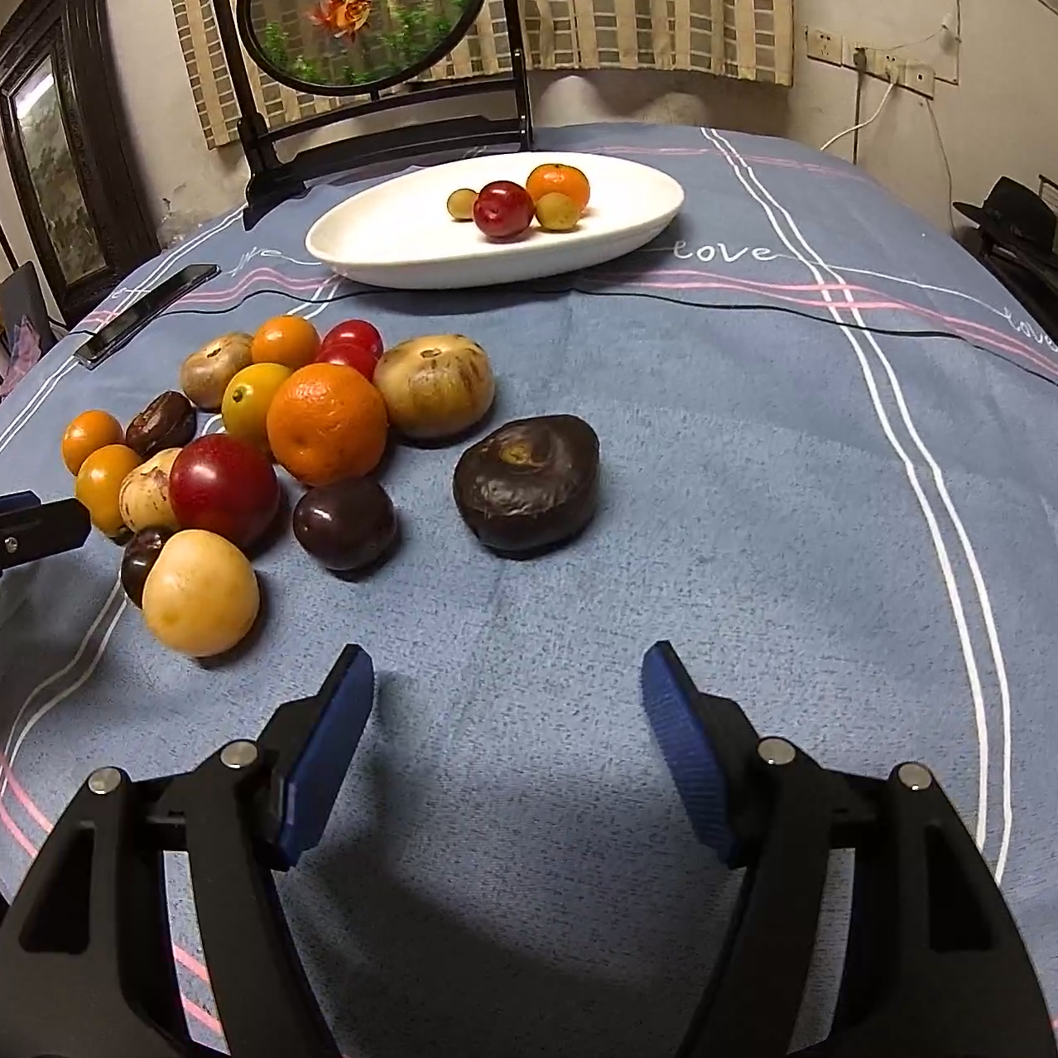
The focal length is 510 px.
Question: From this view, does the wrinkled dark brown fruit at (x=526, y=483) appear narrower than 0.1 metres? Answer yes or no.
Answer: Yes

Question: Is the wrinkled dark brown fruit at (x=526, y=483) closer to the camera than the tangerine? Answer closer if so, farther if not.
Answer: closer

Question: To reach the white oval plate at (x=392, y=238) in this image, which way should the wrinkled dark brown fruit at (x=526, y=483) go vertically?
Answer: up

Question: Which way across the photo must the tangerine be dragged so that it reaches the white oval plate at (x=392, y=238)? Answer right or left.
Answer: left

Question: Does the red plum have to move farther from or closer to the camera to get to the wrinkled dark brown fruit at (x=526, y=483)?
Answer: closer

